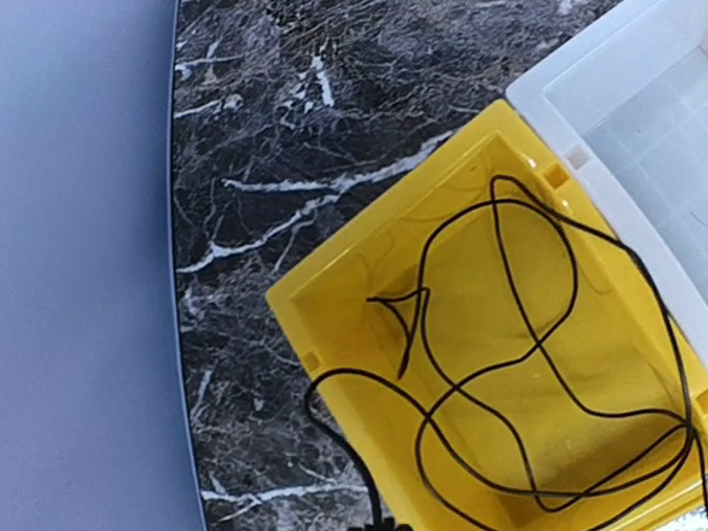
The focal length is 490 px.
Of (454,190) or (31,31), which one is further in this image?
(31,31)

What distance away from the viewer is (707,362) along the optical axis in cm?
12.2

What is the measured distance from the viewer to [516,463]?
21.8 centimetres

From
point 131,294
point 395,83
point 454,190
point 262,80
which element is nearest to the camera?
point 454,190

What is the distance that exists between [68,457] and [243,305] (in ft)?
0.53

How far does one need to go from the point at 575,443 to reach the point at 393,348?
0.10m

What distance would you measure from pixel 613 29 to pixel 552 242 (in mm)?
106

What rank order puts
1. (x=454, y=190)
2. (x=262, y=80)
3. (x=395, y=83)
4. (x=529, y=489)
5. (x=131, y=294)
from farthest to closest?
(x=131, y=294), (x=262, y=80), (x=395, y=83), (x=529, y=489), (x=454, y=190)

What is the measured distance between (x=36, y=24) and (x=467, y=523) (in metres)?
0.42

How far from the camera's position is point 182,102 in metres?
0.34

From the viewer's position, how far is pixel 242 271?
0.30 metres

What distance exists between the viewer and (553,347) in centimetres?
21.4

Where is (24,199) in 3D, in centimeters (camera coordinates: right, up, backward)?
(-22.2, 4.7, -27.6)

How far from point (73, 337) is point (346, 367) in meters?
0.22

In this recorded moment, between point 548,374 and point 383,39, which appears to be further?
point 383,39

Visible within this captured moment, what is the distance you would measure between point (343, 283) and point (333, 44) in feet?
0.54

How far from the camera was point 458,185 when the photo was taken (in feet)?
0.59

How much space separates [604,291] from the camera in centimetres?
20.5

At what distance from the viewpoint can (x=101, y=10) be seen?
1.126 feet

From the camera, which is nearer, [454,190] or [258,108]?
[454,190]

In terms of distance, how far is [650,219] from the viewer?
19.7 centimetres

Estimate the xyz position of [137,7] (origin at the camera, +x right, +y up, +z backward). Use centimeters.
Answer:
(-20.2, 24.0, -38.0)

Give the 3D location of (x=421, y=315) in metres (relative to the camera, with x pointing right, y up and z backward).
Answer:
(0.034, -0.025, -0.244)
